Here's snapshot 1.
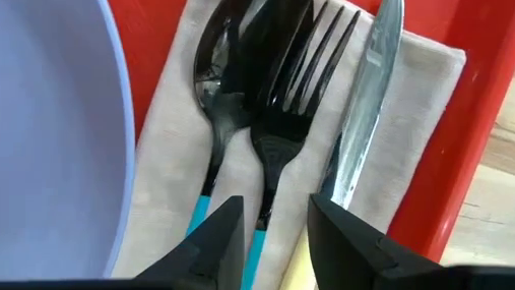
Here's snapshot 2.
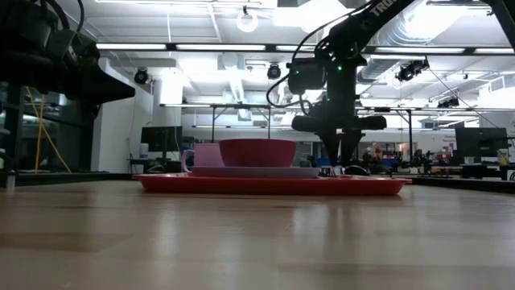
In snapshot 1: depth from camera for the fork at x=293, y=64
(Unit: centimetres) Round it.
14cm

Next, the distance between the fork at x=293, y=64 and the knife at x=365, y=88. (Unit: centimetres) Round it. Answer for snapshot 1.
3cm

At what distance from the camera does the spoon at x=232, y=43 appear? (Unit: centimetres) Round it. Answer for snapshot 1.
13cm

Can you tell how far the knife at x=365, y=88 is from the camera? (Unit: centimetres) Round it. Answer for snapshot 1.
14cm

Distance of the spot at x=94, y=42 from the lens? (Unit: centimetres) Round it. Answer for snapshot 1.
11cm

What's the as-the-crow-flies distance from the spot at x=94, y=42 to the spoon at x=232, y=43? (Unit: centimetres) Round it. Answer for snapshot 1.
5cm

